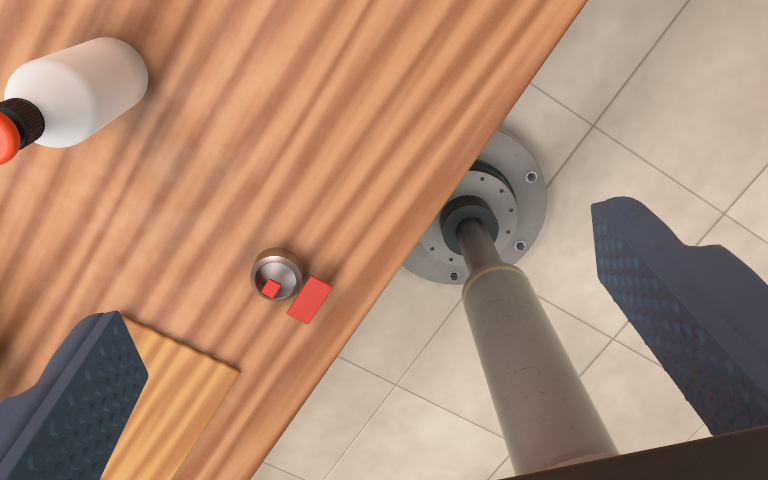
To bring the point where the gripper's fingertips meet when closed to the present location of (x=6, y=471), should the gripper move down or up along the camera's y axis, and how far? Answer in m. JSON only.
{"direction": "down", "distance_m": 0.025}

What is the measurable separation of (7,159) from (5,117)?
0.025m

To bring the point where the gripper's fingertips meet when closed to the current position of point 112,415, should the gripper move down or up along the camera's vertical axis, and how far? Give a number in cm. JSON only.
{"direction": "down", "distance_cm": 2.5}

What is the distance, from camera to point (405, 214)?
2.135 feet

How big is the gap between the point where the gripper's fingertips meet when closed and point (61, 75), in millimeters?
387

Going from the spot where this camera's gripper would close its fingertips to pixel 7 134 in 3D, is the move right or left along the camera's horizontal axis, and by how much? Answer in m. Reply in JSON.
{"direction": "left", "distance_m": 0.215}

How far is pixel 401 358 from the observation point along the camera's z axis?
1.634 meters

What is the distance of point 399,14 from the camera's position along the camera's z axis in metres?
0.572

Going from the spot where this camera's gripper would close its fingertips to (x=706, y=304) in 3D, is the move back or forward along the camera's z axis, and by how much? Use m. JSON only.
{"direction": "back", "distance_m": 0.050}

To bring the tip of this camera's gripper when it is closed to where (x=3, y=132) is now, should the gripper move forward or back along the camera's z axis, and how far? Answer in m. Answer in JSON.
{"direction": "forward", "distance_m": 0.225}

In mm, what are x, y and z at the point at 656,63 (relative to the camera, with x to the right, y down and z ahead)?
(573, -371, 1354)

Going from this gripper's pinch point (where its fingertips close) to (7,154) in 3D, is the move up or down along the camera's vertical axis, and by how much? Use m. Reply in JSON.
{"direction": "up", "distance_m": 0.063}

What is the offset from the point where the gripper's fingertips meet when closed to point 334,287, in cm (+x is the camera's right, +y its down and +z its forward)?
(-4.7, 3.8, 53.0)

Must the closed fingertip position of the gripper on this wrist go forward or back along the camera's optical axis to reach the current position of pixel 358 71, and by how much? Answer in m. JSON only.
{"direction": "forward", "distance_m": 0.439}

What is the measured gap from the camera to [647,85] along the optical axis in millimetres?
1372

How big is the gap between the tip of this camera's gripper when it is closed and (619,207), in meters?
0.061

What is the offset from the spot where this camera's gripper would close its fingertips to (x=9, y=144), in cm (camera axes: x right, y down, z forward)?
(-21.6, -6.9, 22.8)

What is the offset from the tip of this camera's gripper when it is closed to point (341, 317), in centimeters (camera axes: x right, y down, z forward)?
(-4.0, 7.1, 54.5)
